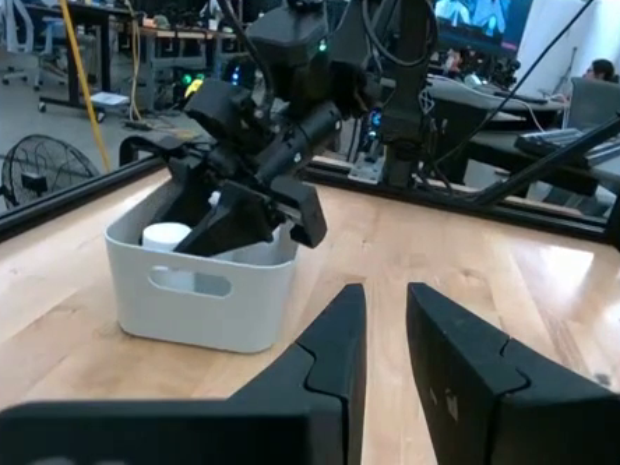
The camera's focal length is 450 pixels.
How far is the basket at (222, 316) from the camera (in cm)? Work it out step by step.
Real size ≈ 13.0 cm
Opposite edges: (107, 251), (290, 281)
Apparent size = √((290 − 107)² + (281 − 251)²) = 185 px
Distance = focal length × real size / apparent size = 450 × 13.0 / 185 = 31.6 cm
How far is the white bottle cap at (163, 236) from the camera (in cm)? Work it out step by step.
Real size ≈ 3.1 cm
Opposite edges: (143, 236), (186, 236)
Apparent size = 186 − 143 = 43 px
Distance = focal length × real size / apparent size = 450 × 3.1 / 43 = 32.4 cm
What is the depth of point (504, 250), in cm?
62.9
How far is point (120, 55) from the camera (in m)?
3.65
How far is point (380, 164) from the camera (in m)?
0.83
